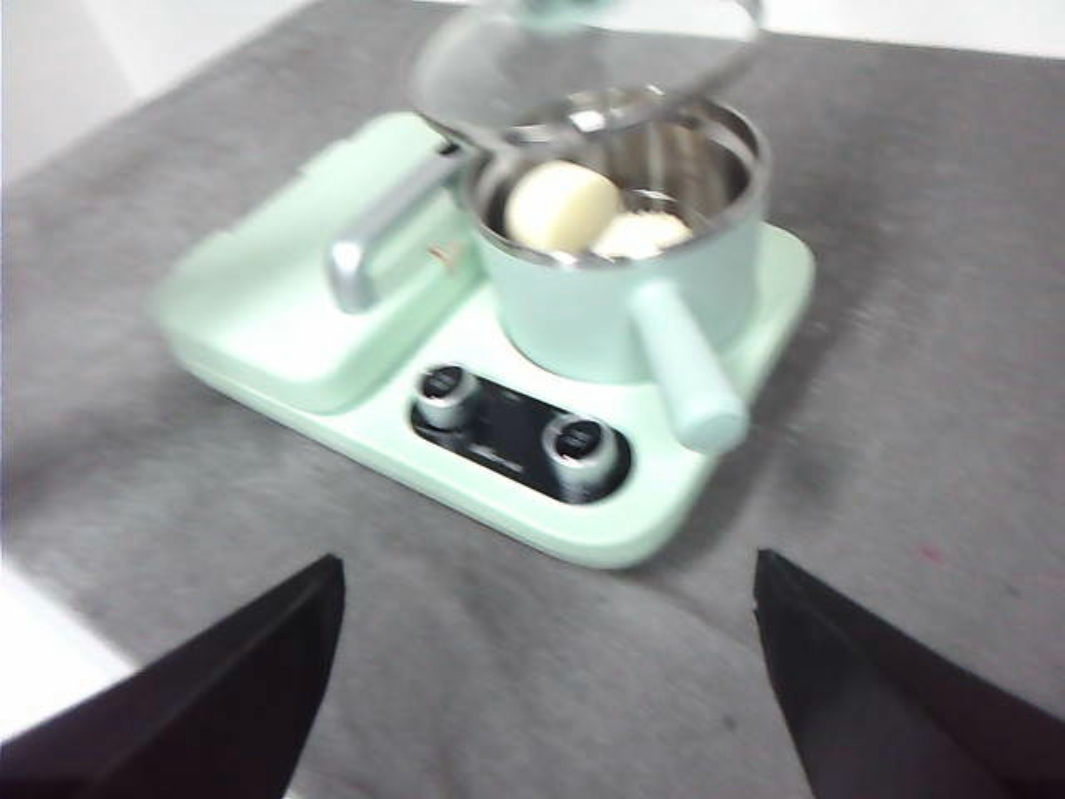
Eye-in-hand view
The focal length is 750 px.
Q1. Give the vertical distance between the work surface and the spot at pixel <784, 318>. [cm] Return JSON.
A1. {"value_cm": 5}

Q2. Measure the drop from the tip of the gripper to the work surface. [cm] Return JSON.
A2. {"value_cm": 24}

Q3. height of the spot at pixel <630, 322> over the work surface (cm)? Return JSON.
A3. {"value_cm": 10}

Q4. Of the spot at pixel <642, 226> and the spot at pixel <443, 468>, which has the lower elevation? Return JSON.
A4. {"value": "spot at pixel <443, 468>"}

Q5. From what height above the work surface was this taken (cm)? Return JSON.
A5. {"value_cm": 35}

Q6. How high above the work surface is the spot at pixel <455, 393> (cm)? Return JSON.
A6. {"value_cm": 7}

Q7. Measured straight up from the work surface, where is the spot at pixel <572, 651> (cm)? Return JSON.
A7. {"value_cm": 0}

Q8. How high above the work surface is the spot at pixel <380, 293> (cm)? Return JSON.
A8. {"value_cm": 9}

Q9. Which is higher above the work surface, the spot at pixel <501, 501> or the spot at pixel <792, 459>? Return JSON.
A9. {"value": "spot at pixel <501, 501>"}

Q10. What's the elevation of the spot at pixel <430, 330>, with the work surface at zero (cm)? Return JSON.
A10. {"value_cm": 6}

